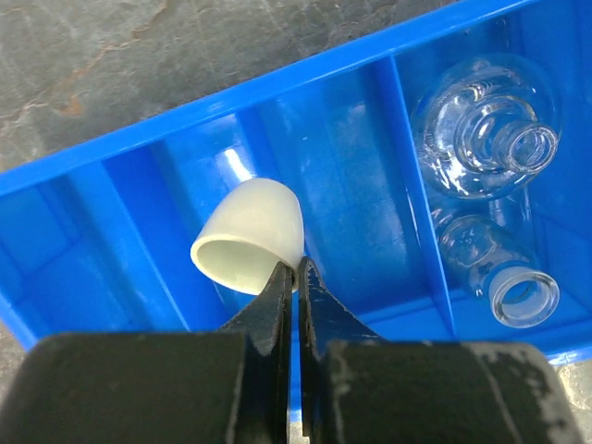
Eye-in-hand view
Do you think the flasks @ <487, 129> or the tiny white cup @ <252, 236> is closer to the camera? tiny white cup
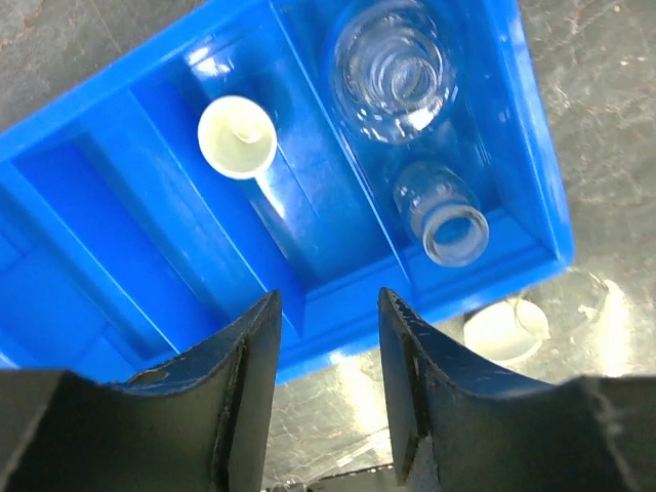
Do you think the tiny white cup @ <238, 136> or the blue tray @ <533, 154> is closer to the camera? blue tray
